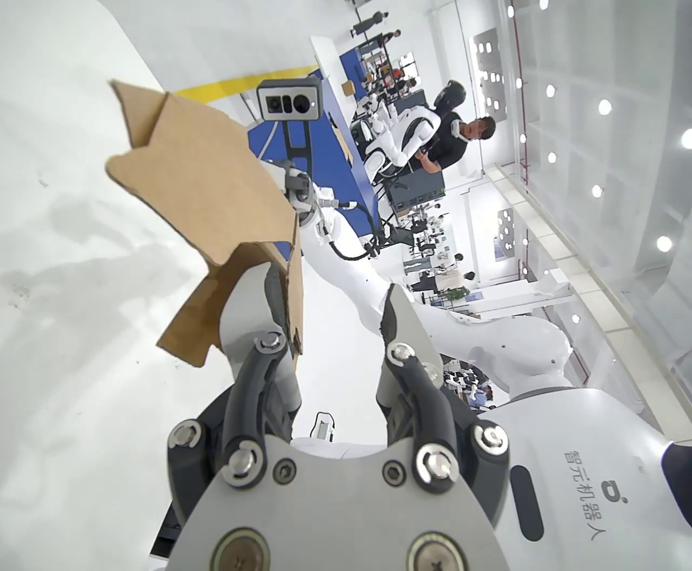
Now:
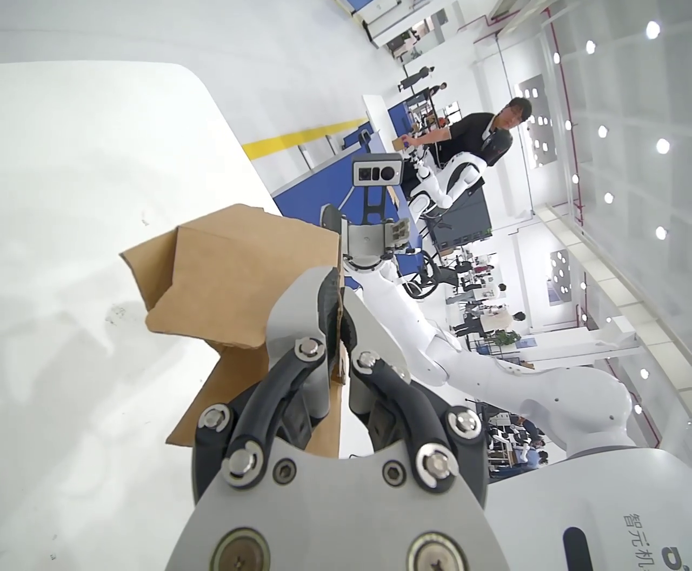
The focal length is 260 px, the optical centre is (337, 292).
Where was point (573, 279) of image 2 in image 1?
[516, 236]
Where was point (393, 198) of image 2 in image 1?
[346, 154]
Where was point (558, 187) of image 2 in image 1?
[506, 147]
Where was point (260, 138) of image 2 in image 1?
[195, 84]
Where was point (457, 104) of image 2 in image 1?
[412, 55]
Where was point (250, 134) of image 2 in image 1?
[182, 80]
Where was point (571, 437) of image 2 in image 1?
[513, 380]
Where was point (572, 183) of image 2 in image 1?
[520, 143]
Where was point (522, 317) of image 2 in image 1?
[472, 275]
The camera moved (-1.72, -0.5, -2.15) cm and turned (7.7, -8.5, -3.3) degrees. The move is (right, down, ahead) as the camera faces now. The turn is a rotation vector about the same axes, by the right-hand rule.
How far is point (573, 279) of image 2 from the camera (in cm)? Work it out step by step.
Match in image 1: (516, 236)
Lens distortion: too large to triangulate
Depth ≈ 589.7 cm
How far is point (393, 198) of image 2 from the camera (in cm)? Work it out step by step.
Match in image 1: (346, 154)
Lens distortion: small
Without the rotation = (346, 154) rotated by (-7.7, 8.5, 3.3) degrees = (390, 196)
Parallax in x = 390 - 393 = -3 px, too small to triangulate
Depth ≈ 112.1 cm
